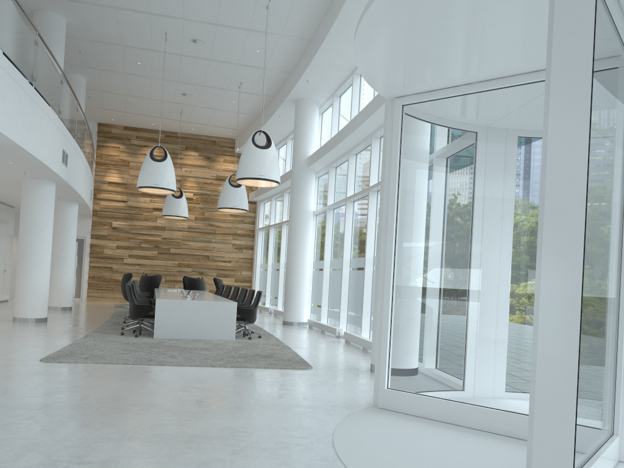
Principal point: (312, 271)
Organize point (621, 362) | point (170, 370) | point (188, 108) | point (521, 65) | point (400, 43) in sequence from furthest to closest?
1. point (188, 108)
2. point (170, 370)
3. point (521, 65)
4. point (400, 43)
5. point (621, 362)

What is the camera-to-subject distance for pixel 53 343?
28.2 ft

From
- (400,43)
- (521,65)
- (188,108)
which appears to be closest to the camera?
(400,43)

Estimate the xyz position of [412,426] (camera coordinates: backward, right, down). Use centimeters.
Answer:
(-475, 89, 137)

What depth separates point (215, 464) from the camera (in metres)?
3.54

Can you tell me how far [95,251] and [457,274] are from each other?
59.0 ft

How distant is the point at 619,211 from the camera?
7.67 feet

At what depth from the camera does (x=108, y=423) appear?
4329 mm

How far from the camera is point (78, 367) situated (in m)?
6.72

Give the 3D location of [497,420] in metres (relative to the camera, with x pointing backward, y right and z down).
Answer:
(-4.66, 1.60, 1.28)

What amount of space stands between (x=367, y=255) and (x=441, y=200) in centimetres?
578

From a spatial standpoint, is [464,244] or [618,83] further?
[464,244]

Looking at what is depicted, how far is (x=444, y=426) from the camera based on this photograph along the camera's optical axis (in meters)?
4.83

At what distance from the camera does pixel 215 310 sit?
1023 centimetres

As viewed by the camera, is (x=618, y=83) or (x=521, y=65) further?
(x=521, y=65)

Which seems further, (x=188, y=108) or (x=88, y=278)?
(x=88, y=278)

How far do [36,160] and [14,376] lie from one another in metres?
5.12

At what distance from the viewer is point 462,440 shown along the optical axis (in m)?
4.40

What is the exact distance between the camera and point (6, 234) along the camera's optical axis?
56.1 ft

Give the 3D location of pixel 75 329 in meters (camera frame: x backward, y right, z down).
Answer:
(-10.68, -4.68, 1.16)

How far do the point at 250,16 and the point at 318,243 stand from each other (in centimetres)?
616

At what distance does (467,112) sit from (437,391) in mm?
2611

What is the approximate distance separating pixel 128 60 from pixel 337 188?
6402 millimetres
